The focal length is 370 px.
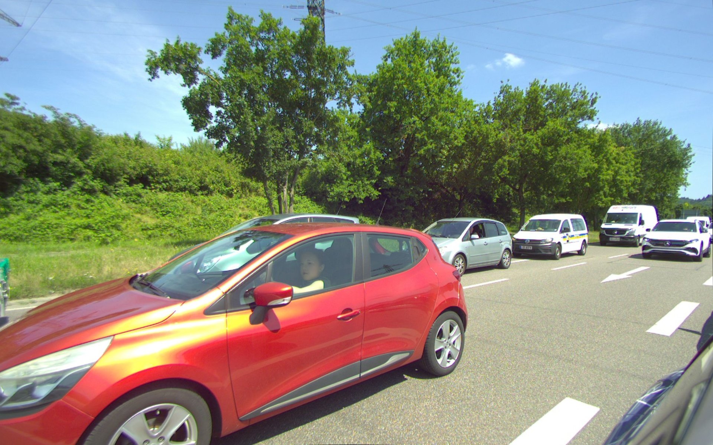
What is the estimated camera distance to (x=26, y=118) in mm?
15066

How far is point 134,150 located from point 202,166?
3.61 m

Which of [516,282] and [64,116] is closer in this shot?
[516,282]

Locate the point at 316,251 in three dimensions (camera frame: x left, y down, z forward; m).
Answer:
(0.29, 0.27, 3.09)

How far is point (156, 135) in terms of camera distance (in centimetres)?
2387

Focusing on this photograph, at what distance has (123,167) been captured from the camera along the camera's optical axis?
18992 millimetres

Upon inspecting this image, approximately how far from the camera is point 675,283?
8.87 m

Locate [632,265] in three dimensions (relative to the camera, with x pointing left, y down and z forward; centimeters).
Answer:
(-927, 150, 1219)

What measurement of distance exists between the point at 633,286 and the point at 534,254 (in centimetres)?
774

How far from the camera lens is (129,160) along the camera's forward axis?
1984cm

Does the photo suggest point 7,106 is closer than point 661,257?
No

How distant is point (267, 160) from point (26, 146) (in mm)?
10360

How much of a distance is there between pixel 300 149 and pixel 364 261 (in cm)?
967

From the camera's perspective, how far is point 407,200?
27808 mm

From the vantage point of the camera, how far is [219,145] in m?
11.5

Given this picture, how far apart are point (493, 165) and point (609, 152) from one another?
1436 centimetres

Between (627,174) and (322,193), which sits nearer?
(322,193)

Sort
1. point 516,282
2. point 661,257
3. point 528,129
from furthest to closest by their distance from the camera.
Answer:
point 528,129 → point 661,257 → point 516,282

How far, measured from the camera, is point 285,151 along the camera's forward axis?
45.3ft

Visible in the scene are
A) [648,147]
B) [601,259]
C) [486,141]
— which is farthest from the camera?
[648,147]

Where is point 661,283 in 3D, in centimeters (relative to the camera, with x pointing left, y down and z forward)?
(-741, 150, 882)

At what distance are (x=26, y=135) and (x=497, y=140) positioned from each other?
23762 mm

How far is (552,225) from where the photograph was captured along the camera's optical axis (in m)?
17.9
